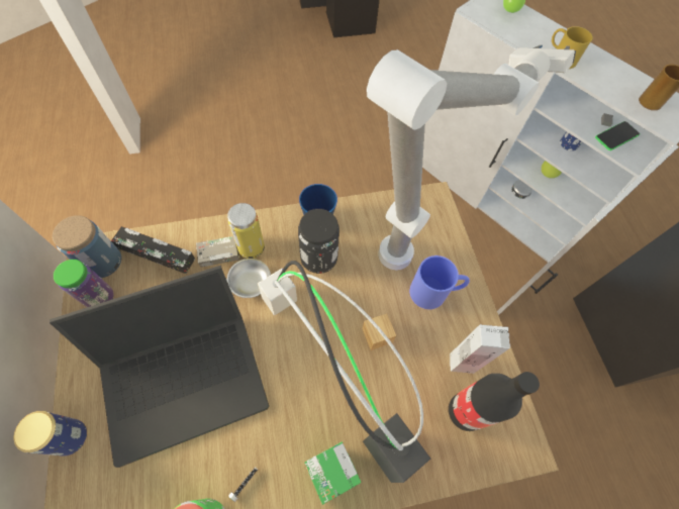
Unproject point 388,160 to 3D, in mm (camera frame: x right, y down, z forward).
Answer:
(250, -482, 2224)

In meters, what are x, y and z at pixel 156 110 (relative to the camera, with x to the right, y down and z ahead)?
(-0.975, -0.766, 2.319)

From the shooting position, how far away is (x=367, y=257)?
1047 mm

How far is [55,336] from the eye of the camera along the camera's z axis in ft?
3.341

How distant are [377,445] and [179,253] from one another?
1.958 ft

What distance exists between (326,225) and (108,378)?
0.541 m

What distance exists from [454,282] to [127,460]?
0.728 meters

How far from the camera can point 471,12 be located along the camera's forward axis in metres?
1.526

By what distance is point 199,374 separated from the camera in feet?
2.934

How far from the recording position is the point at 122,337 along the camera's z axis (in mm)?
849

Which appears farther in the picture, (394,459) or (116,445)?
(116,445)

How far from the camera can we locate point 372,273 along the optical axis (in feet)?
3.371

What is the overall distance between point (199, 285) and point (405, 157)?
1.504ft

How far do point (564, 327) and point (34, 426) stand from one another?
1.837 meters

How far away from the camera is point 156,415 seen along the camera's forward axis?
2.804ft

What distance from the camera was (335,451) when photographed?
0.729m

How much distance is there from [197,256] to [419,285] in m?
0.507

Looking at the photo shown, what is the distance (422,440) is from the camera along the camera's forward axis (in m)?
0.863

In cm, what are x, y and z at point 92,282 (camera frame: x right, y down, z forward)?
(-50.0, 5.6, 88.2)
